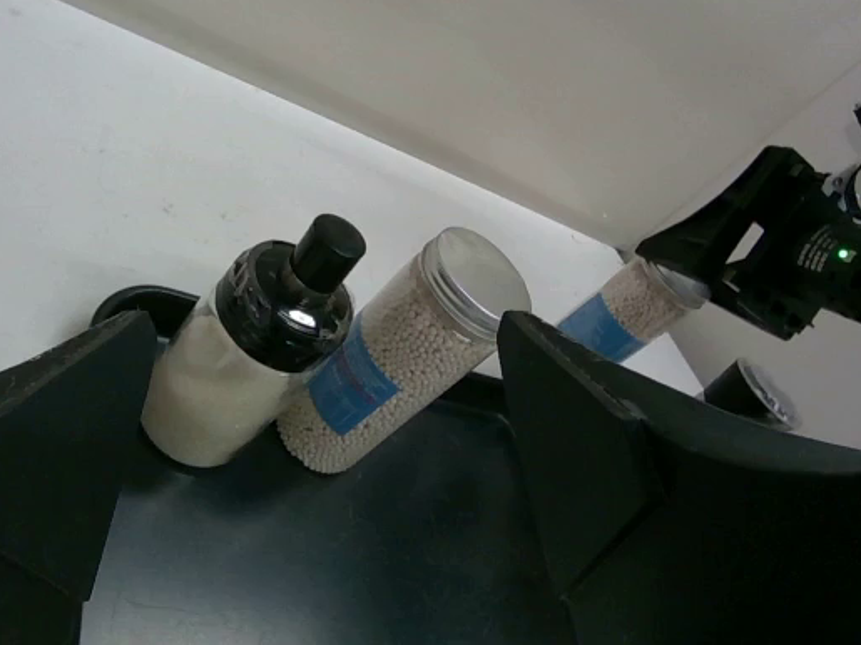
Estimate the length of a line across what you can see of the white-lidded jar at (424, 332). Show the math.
Actual size ≈ 15.6 cm
Opposite edges: (299, 458), (503, 254)
Size in the image = √((503 − 299)² + (458 − 254)²) = 288 px
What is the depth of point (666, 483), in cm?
7.3
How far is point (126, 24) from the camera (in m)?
0.591
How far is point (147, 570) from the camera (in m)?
0.276
